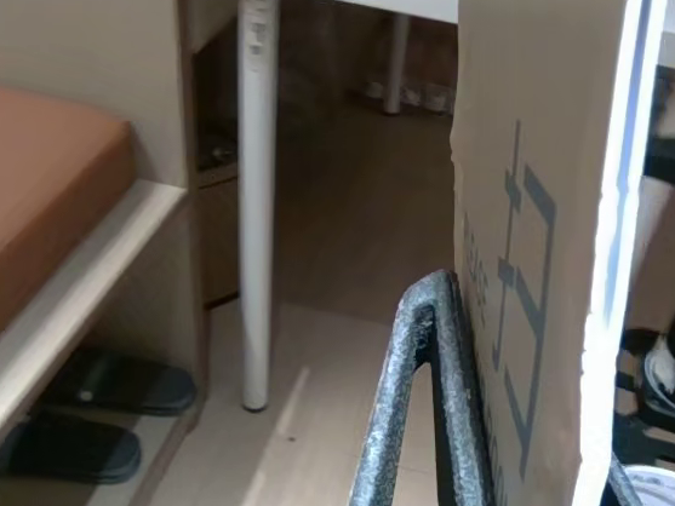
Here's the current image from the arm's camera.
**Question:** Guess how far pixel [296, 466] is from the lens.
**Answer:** 116.9 centimetres

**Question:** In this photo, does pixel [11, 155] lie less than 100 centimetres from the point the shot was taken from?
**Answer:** yes

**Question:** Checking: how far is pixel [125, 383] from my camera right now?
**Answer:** 114.7 centimetres

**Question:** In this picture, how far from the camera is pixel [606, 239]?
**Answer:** 6.0 centimetres

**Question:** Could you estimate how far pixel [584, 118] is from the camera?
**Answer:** 6.4 centimetres

